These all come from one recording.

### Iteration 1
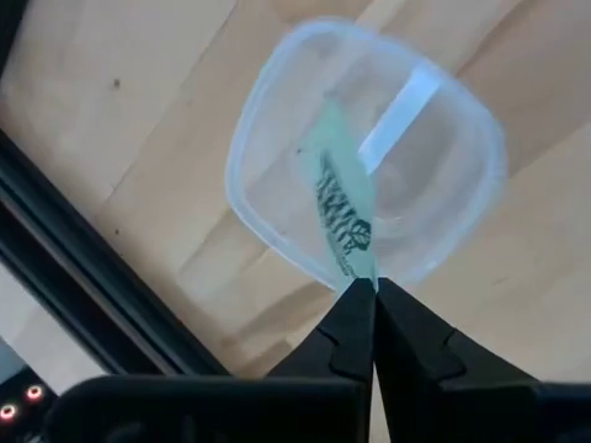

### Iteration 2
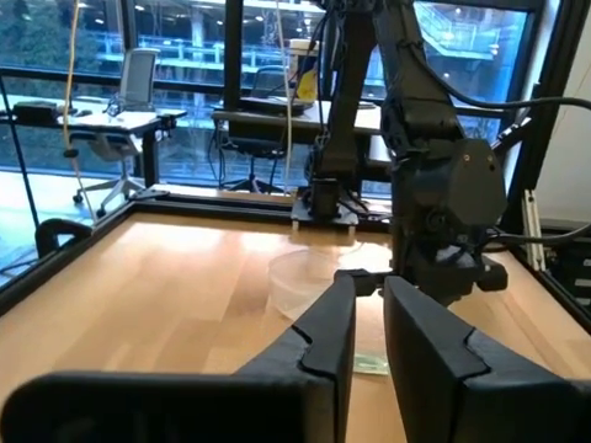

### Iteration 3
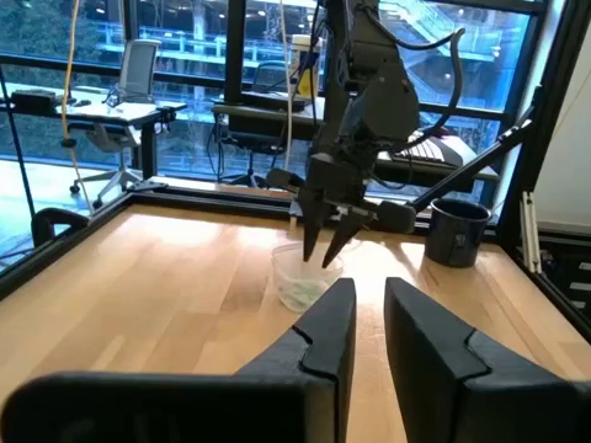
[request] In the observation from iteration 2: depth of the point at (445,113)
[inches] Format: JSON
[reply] {"value_in": 16.3}
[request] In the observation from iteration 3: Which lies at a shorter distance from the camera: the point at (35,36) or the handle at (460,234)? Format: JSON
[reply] {"value": "handle at (460,234)"}
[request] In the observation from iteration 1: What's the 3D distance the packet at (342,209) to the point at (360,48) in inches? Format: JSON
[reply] {"value_in": 3.8}
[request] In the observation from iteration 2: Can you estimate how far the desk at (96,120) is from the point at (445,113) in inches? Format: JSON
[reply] {"value_in": 74.0}
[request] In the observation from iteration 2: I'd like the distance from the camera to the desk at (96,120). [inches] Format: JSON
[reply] {"value_in": 75.2}
